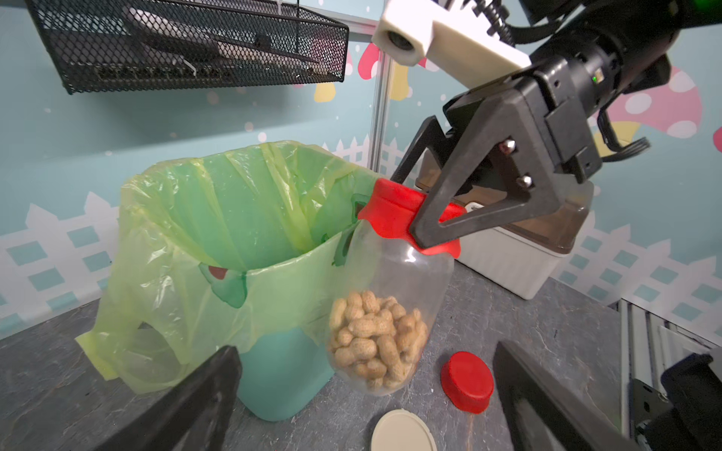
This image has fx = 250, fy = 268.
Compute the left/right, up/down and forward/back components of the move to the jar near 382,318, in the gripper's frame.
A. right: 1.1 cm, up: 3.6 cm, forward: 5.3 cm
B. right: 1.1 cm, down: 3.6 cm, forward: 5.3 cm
B. right: 1.1 cm, down: 3.6 cm, forward: 5.3 cm
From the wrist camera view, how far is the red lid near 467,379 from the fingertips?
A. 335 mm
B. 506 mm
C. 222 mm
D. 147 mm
A. 335 mm
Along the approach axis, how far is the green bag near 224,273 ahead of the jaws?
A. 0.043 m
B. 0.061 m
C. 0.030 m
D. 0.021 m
B. 0.061 m
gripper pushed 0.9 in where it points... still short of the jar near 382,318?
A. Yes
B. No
A. Yes
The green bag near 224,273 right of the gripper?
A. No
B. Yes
A. No
